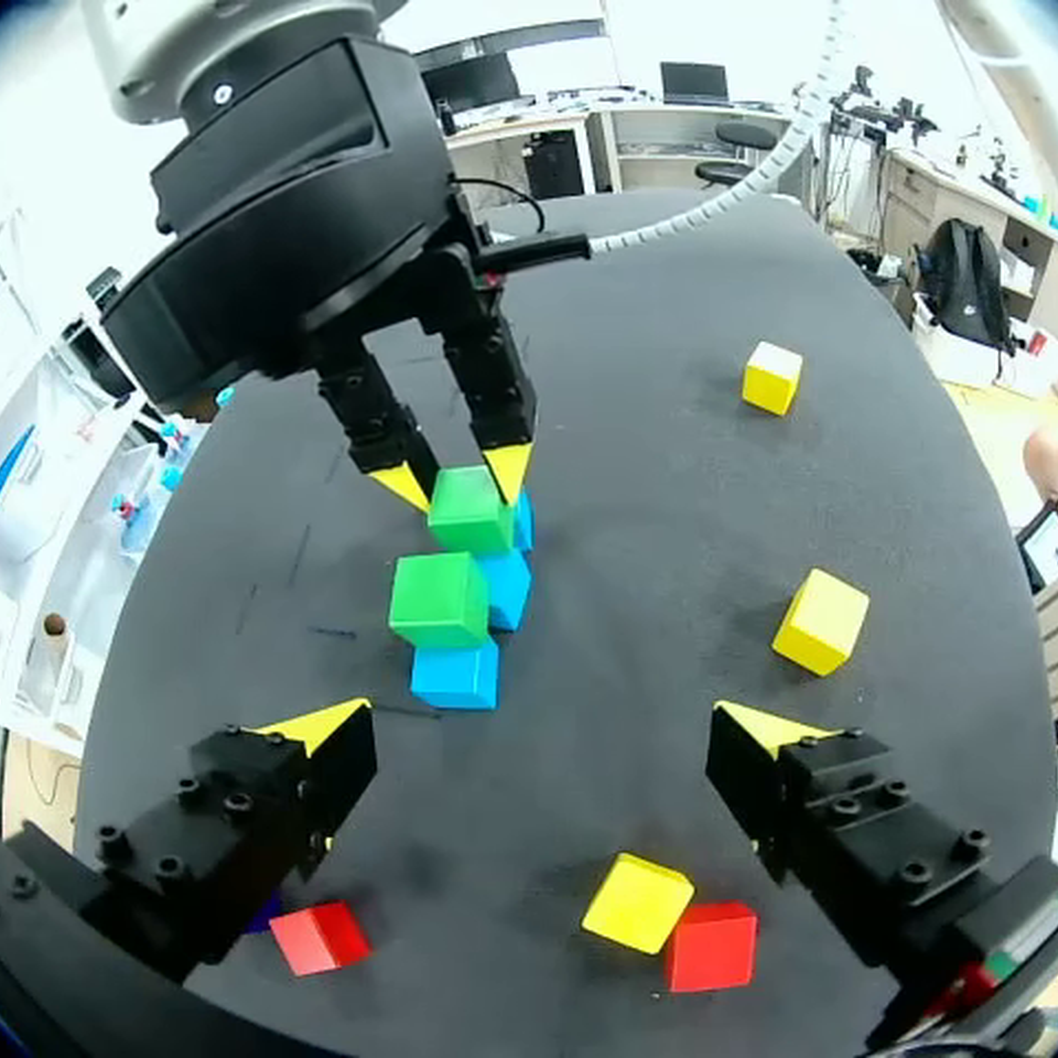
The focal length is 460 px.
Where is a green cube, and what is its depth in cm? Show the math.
Position in the image: (441, 589)
Opposite edges: (438, 554), (438, 646)
Span in pixels = 646 - 554 = 92 px
Actual span ~ 3.6 cm
Depth = focal length * actual span / span in pixels = 460 * 3.6 / 92 = 18.0 cm
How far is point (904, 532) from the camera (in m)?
0.20
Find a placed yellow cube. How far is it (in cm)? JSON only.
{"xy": [774, 369], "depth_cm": 23.7}
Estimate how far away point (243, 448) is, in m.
0.35
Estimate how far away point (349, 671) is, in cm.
22.3
